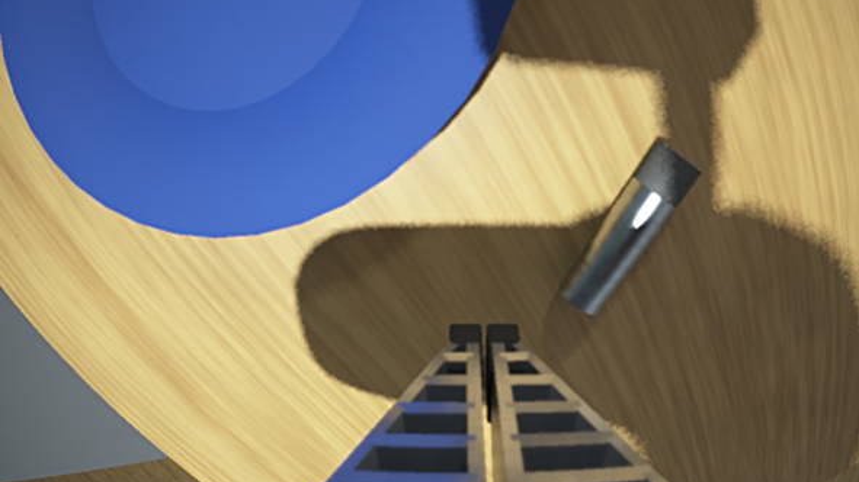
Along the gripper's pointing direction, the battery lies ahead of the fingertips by 0.9 cm.
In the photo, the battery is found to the right of the gripper.
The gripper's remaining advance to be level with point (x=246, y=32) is 1.8 cm.
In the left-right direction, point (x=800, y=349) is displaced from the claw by 13.1 cm right.
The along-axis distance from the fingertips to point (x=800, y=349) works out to 2.4 cm.
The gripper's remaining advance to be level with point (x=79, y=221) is 2.0 cm.
